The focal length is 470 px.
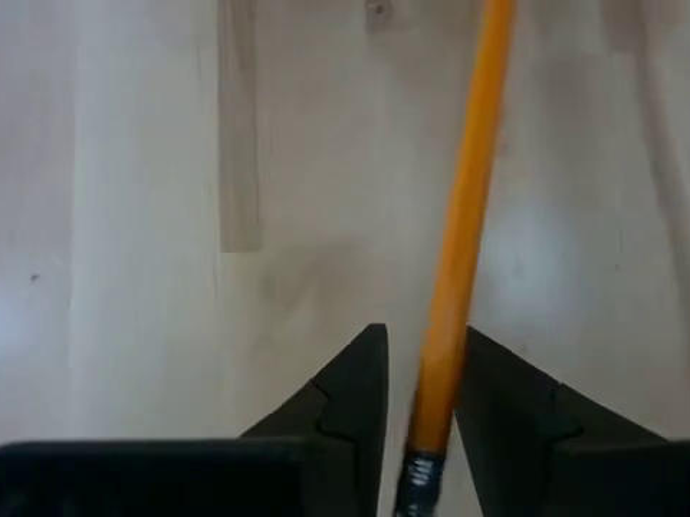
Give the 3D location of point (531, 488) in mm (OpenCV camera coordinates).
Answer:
(25, 31, 60)

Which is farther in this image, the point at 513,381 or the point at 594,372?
the point at 594,372

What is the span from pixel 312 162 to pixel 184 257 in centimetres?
4.4

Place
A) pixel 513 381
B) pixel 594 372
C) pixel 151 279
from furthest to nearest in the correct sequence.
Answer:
1. pixel 151 279
2. pixel 594 372
3. pixel 513 381

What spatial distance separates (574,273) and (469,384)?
0.050 meters

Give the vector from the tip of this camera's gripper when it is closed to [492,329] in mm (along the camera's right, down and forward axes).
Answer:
(19, -2, 7)

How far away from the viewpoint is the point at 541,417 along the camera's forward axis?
61mm

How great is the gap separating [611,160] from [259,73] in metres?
0.100

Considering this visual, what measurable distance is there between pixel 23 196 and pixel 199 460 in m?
0.140

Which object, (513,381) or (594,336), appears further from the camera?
(594,336)

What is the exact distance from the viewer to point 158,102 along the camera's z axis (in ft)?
0.460

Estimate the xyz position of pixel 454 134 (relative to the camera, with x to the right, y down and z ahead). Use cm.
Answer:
(3.0, -3.4, 12.4)

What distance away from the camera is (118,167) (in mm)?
139

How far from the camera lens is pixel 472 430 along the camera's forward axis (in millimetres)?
84

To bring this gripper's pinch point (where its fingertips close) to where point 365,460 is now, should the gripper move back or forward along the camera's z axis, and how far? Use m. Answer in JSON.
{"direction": "back", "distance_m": 0.048}

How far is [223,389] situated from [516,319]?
7.8 cm

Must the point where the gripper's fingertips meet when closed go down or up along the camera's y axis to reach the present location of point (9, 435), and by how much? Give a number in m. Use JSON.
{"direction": "down", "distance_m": 0.028}

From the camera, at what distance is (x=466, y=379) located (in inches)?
3.41

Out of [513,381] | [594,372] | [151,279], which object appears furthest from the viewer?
[151,279]

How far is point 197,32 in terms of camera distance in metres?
0.142

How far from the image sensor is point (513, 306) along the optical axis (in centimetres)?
11.5

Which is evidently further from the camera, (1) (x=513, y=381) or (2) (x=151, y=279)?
(2) (x=151, y=279)

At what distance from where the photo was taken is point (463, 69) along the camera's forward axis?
12.7 cm

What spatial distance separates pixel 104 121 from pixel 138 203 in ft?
0.093

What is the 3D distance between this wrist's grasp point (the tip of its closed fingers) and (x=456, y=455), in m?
0.031

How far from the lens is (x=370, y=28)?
5.23 inches

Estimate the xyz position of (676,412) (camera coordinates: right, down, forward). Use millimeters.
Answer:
(80, 37, 105)
